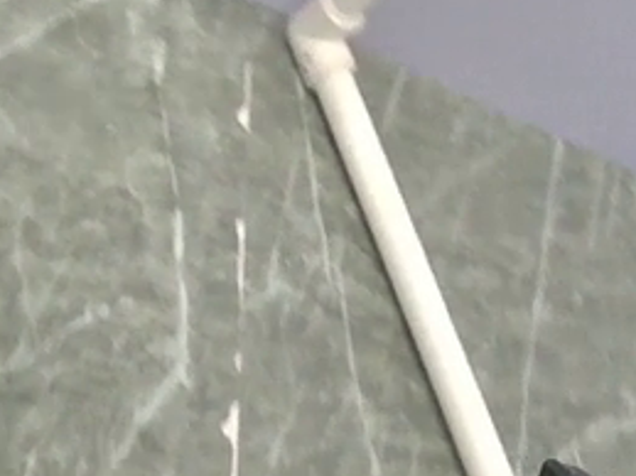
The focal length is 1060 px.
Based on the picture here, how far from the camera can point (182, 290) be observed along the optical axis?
565 mm

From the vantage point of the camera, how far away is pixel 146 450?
1.680ft

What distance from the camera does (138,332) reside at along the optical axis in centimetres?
53.8

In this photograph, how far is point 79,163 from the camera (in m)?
0.561

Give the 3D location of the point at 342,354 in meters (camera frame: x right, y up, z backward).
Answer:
(0.013, -0.068, -0.611)

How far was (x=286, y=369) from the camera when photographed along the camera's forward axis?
582mm

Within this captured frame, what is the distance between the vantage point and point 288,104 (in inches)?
26.35

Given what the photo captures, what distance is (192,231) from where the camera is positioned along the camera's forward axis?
585 millimetres

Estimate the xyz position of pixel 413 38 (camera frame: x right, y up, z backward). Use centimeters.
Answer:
(6.2, 13.1, -72.6)

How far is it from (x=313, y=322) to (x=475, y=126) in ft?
0.767

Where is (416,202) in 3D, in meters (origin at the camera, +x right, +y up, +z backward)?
(0.063, 0.022, -0.700)

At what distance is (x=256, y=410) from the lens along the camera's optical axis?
559 mm

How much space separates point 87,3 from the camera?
0.611 meters

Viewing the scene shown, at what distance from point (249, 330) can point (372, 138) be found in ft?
0.504
